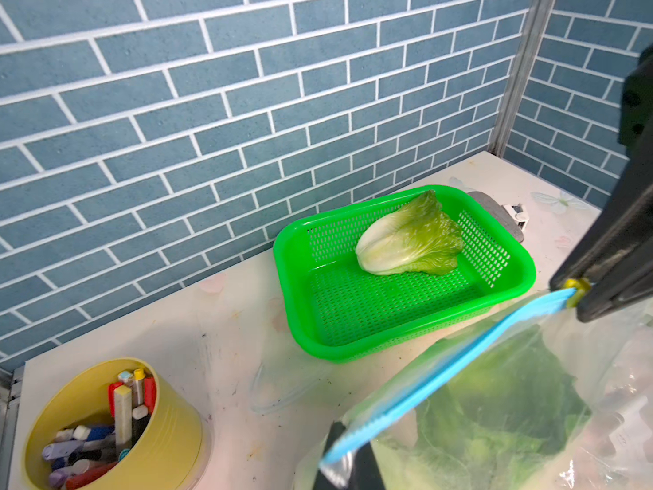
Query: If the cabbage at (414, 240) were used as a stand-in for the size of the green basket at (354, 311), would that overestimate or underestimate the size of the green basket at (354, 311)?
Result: underestimate
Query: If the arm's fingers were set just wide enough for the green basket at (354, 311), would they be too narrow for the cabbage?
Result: no
